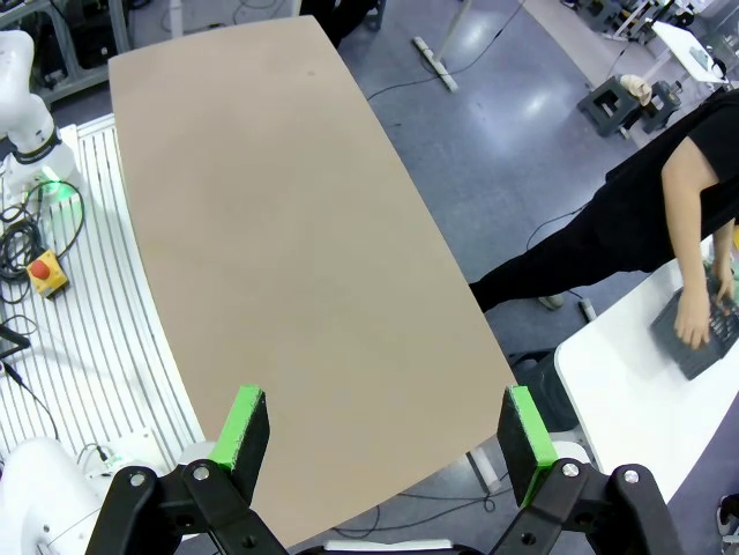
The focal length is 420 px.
What's the depth of the basket at (693, 361) in this frame? Roughly is fine.
Answer: 961 millimetres
How far are the spot at pixel (469, 52) and the basket at (693, 361) from each other? Roughly is fine.
Answer: 2496 millimetres
Depth reading at the spot at pixel (408, 429)? Roughly is fine.
Answer: 744 millimetres
What distance is the spot at pixel (584, 353) from the camera at? Roughly is fine.
Answer: 922 millimetres
The spot at pixel (178, 112) — depth? Roughly is fine.
Answer: 830 millimetres
